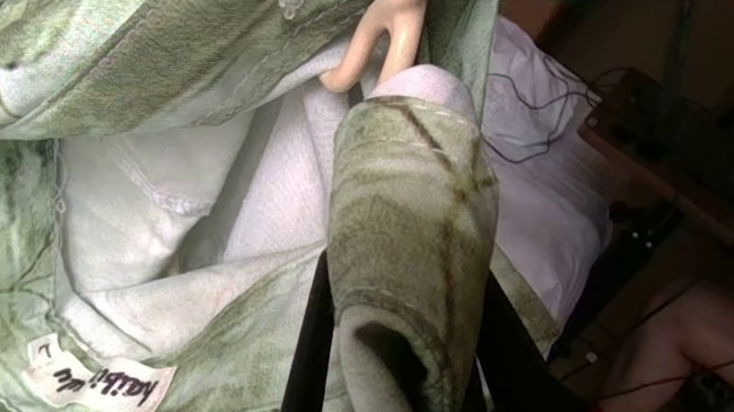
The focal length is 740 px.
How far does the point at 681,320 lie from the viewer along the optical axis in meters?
1.260

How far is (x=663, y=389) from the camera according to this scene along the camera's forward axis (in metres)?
1.344

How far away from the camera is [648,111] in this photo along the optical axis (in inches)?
45.51

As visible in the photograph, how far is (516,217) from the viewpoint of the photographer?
114.1 cm

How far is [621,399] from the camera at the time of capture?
141.4 cm

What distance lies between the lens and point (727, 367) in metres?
1.239

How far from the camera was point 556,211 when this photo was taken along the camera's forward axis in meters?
1.215
